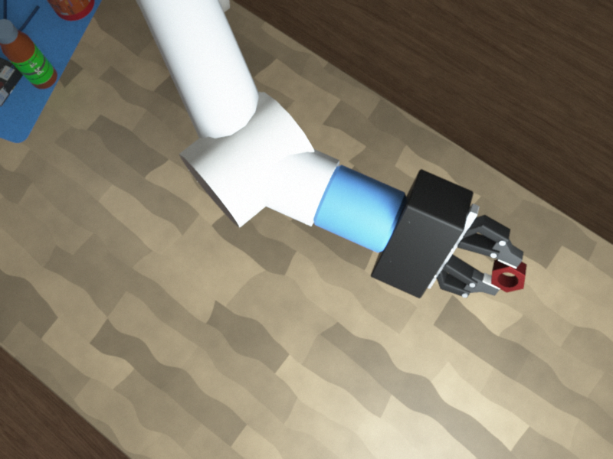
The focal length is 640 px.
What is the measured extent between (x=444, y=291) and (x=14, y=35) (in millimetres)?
677

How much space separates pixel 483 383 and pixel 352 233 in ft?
1.37

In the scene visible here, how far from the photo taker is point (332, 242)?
88.5cm

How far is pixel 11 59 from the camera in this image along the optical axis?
0.89 m

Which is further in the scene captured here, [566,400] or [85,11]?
[85,11]

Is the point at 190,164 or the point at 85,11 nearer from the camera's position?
the point at 190,164

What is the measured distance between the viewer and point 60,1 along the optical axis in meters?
0.96

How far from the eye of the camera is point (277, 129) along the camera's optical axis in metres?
0.50

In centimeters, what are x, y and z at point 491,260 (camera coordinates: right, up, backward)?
(25.2, -4.2, -86.8)

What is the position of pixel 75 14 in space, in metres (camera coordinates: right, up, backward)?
(-0.359, 0.335, -0.991)

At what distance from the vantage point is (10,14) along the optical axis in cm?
101.3

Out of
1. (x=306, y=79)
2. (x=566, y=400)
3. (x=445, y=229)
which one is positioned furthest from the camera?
(x=306, y=79)

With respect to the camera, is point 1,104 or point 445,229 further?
point 1,104

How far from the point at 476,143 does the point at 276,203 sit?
4.719 ft

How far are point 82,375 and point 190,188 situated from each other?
0.29 m

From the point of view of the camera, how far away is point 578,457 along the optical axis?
794 mm

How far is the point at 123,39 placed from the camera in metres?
0.99

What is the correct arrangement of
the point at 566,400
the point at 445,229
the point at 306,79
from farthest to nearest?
the point at 306,79 → the point at 566,400 → the point at 445,229

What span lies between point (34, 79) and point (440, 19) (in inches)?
53.80

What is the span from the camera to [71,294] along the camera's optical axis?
88.1 cm

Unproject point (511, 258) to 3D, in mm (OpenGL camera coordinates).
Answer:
(161, -23, -500)

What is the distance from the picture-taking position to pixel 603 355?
0.83 metres

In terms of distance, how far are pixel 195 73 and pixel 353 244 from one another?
0.44m
